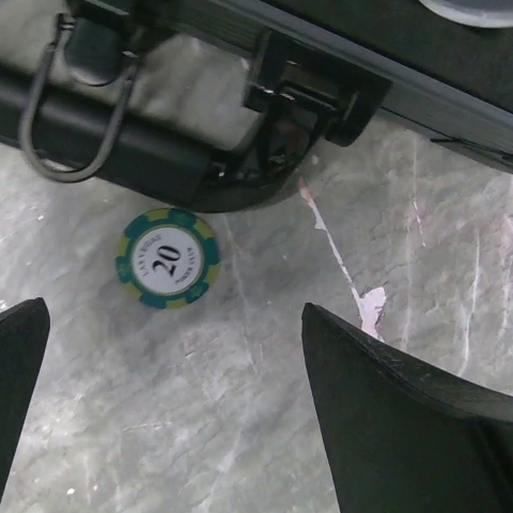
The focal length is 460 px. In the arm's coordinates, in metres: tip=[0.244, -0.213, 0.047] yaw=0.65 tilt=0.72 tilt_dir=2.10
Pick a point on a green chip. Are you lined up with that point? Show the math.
Green chip: pixel (168, 253)
Spot straight below the gripper: (167, 288)
Error right in the picture: about 0.000 m
Error up in the picture: about 0.015 m
Picture right, in the arm's axes = (cos(yaw), sin(yaw)) = (cos(0.65), sin(0.65)) = (0.796, 0.605)
Picture up, in the arm's axes = (-sin(yaw), cos(yaw)) = (-0.605, 0.796)
Move = error right * picture right + error up * picture up = 0.000 * (0.796, 0.605) + 0.015 * (-0.605, 0.796) = (-0.009, 0.012) m
Target = tip + move = (0.244, -0.213) + (-0.009, 0.012) = (0.235, -0.201) m
Distance to move = sqrt((-0.009)^2 + 0.012^2) = 0.015 m
Lined up (within 0.02 m)? 0.015 < 0.02, so yes
